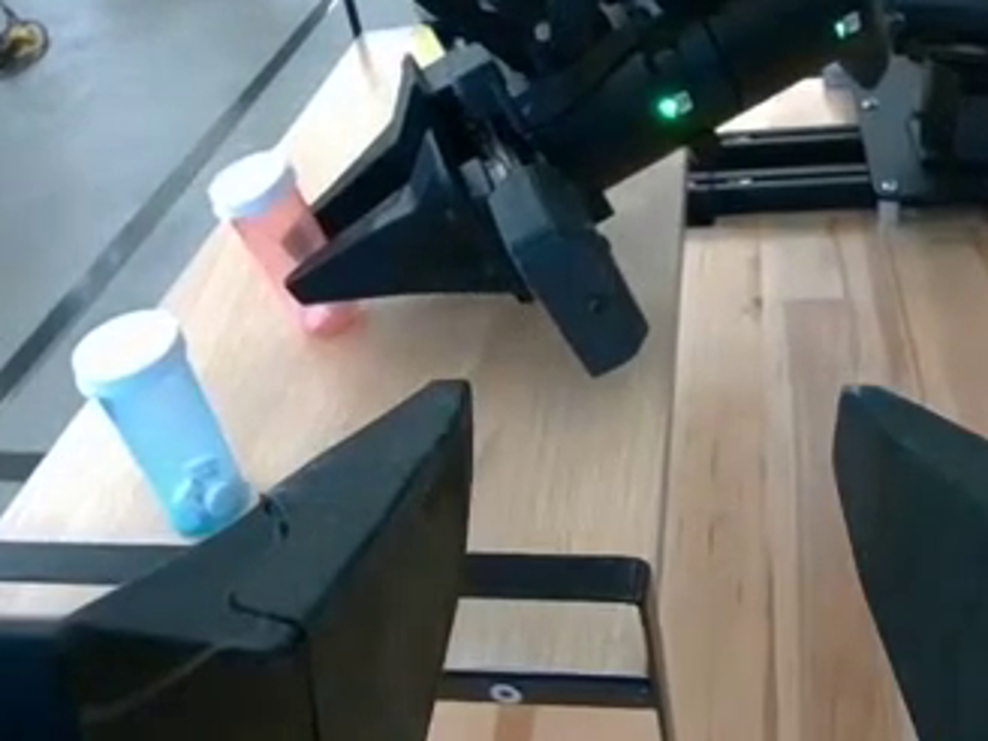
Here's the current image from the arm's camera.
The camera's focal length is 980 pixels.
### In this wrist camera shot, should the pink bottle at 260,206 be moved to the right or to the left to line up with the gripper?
right

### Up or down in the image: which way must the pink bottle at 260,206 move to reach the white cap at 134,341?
down

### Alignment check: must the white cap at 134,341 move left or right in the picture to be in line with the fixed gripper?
right

